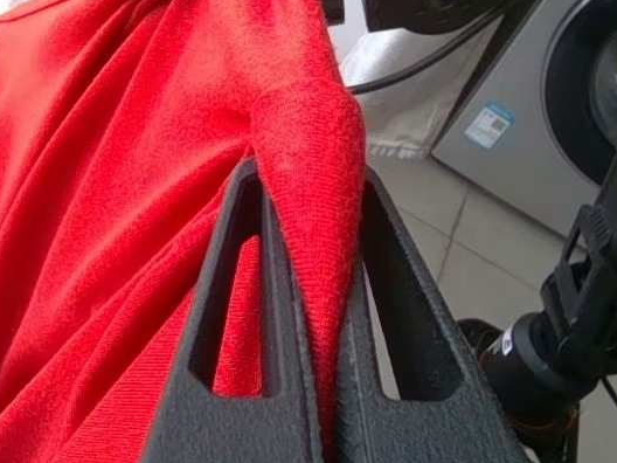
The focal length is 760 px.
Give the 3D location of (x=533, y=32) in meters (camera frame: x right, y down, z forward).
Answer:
(0.430, -0.385, 1.488)

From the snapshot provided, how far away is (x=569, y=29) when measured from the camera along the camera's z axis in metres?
1.471

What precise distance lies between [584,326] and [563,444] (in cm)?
16.7

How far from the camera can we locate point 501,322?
5.037 ft

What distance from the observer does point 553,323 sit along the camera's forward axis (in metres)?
0.680

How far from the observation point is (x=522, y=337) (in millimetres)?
704

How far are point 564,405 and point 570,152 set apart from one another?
97.3 cm

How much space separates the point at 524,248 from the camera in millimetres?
1715

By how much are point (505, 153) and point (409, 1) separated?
1.362m

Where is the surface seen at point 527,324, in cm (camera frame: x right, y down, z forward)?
(19.5, 8.2, 70.5)

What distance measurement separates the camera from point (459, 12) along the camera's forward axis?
38.1 cm

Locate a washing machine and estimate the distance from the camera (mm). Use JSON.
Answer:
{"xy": [607, 73], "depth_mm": 1558}

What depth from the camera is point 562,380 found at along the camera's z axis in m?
0.685

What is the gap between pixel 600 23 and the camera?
1.484 metres
